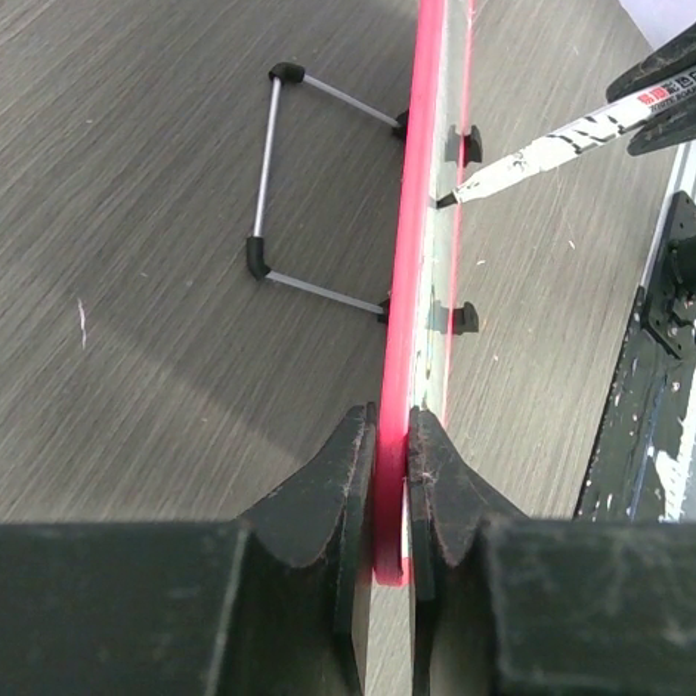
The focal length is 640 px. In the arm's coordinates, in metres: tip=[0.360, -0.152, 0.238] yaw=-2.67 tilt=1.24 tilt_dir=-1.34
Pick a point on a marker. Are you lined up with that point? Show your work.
Marker: pixel (612, 120)
Spot straight below the gripper: (145, 485)
Offset right in the picture ≈ 0.062 m
Offset up in the picture ≈ 0.093 m
Picture right, in the arm's axes = (cos(yaw), sin(yaw)) = (cos(-2.67), sin(-2.67)) = (-0.891, -0.454)
Picture up, in the arm's axes = (-sin(yaw), cos(yaw)) = (0.454, -0.891)
Move = offset right · picture right + offset up · picture up = 0.062 · (-0.891, -0.454) + 0.093 · (0.454, -0.891) = (-0.013, -0.111) m
Goal = tip + move = (0.360, -0.152) + (-0.013, -0.111) = (0.347, -0.263) m
Length of the move = √((-0.013)² + (-0.111)²) = 0.112 m
Lined up (within 0.02 m)? 0.112 ≥ 0.02, so no
